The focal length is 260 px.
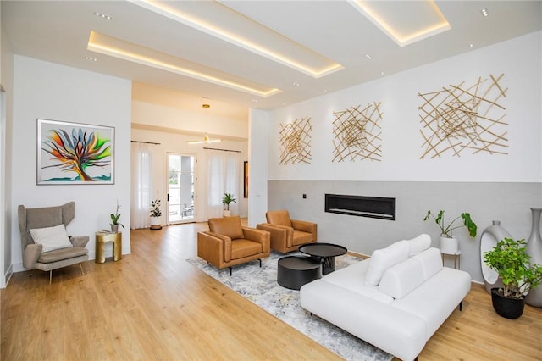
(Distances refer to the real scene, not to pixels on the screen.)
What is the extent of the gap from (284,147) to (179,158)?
4005 mm

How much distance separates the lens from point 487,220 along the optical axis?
3.75m

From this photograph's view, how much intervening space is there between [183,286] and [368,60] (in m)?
4.44

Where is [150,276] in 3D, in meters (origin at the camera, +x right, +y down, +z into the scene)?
(-1.86, 1.48, 4.04)

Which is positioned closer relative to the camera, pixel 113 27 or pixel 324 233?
pixel 113 27

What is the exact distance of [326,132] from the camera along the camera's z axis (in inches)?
233

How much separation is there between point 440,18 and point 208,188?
786cm

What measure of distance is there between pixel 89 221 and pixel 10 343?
2.60 m

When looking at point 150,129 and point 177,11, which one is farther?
point 150,129

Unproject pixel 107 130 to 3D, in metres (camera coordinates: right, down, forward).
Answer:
(-3.01, -0.92, 4.86)

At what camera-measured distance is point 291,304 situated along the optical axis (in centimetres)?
315

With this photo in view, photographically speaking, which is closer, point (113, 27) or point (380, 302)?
point (380, 302)

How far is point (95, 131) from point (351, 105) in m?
4.91

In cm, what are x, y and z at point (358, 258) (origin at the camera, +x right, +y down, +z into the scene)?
(167, 149, 500)

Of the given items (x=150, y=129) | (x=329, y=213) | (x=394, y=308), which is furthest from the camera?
(x=150, y=129)

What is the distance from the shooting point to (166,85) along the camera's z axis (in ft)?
17.2

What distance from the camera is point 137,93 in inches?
254

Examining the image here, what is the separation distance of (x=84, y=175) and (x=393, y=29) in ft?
17.9

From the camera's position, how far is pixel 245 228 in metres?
4.85

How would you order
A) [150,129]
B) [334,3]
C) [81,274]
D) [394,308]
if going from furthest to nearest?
[150,129]
[81,274]
[334,3]
[394,308]

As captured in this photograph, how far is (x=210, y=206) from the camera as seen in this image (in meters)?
9.49

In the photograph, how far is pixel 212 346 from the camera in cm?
240

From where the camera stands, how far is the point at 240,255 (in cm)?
415
